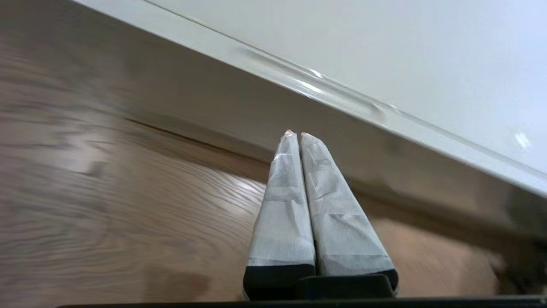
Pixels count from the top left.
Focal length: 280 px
Calculate the distance from the point at (85, 254) to the point at (118, 251). Report lengths in cm. Leave out the unit. 7.1
Does the point at (122, 189) sit beyond the 200 centimeters mark from the camera? Yes or no? no
Which is further off, the point at (177, 223) or the point at (457, 19)? point at (177, 223)
Camera distance of the point at (511, 150) (cm)? Leave out the unit. 29.8
